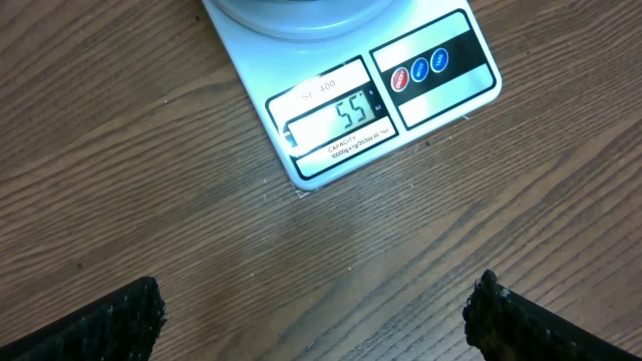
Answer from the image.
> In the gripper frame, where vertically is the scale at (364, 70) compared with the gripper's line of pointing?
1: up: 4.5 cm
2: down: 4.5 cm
1
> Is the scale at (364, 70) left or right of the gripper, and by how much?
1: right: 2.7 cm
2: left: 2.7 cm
1
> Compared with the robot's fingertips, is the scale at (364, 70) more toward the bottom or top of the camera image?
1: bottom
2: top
2
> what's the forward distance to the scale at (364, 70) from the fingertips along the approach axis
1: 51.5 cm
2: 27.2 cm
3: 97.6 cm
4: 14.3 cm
4
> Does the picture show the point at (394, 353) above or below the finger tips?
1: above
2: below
2
